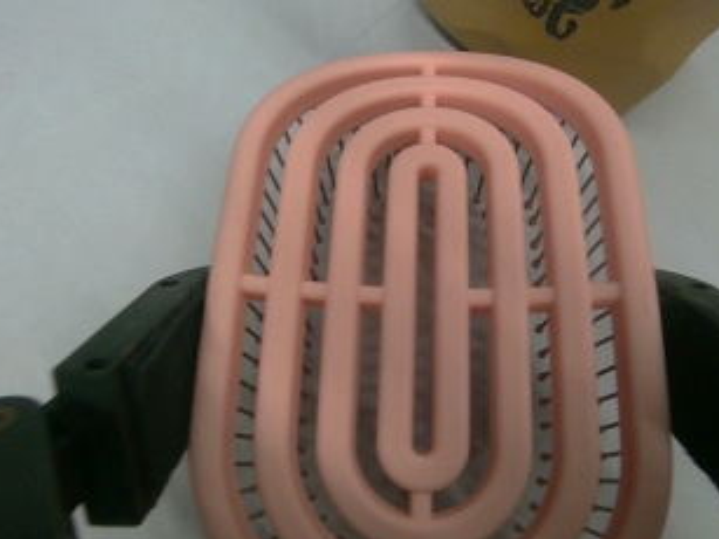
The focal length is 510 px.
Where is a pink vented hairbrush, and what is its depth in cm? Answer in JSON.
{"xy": [422, 167], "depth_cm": 8.5}
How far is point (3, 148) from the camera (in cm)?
12.5
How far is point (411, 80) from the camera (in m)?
0.093
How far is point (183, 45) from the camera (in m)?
0.139
